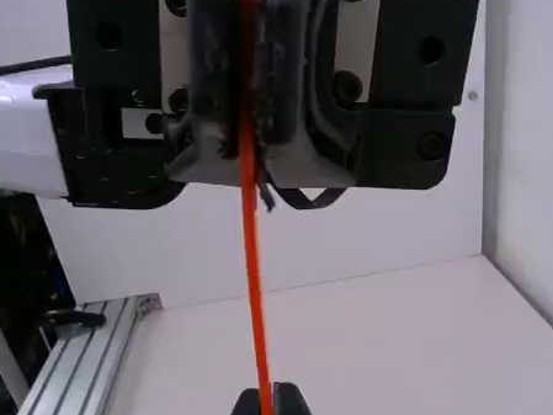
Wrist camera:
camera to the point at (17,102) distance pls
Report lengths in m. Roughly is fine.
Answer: 0.22 metres
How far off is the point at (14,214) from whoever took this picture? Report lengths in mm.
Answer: 1743 millimetres
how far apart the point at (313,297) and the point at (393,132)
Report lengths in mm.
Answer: 768 millimetres
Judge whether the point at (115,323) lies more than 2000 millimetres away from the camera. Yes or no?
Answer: no
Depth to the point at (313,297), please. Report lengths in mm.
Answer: 866 millimetres
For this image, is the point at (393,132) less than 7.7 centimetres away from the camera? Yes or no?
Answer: no
